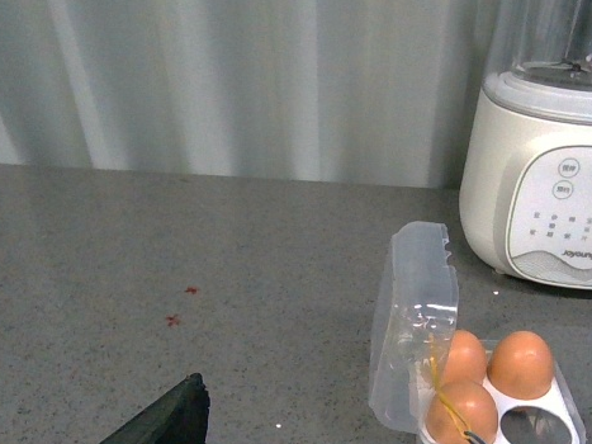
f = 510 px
Suppose I rotate this shot 90° clockwise to make it portrait. Will the smooth orange-brown egg @ (465, 364) sit higher or lower in the frame than the white blender?
Higher.
Shifting the white blender which way, left or right in the camera view, would widen the horizontal gap between it and the smooth orange-brown egg @ (465, 364)?
Right.
